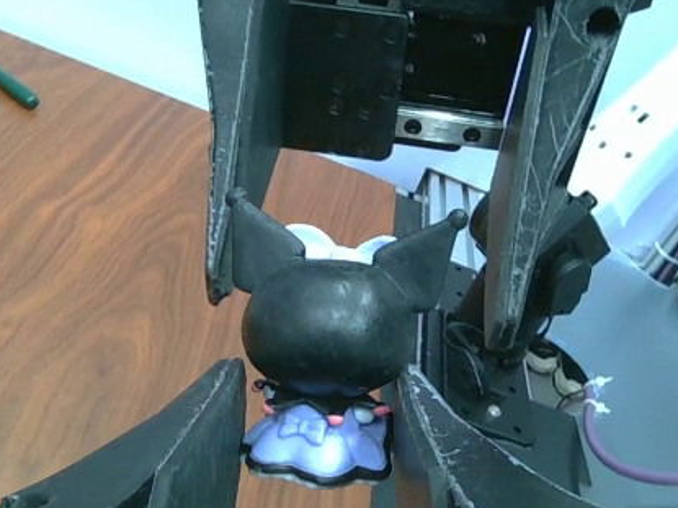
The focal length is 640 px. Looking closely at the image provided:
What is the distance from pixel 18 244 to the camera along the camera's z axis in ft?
1.40

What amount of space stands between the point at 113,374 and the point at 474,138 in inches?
10.38

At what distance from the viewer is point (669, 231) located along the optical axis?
72.2 cm

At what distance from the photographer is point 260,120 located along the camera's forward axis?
168 mm

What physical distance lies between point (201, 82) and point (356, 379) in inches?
26.30

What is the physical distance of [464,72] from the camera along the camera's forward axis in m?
0.19

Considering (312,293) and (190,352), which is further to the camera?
(190,352)

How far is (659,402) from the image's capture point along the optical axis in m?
0.54

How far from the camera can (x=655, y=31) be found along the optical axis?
64.4 centimetres

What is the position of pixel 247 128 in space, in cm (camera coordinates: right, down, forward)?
(-2.2, -3.0, 15.6)

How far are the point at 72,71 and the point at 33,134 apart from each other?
14.3 cm

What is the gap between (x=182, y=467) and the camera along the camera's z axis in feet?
0.28

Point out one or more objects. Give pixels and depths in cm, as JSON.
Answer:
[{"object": "dark navy-black figurine", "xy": [324, 342], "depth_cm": 12.1}]

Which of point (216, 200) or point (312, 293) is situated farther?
point (216, 200)

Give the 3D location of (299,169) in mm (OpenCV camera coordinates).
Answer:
(-40, -87, 657)

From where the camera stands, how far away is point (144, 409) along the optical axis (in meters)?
0.36

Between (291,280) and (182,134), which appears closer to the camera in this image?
(291,280)

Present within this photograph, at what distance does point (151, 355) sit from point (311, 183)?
0.976 ft
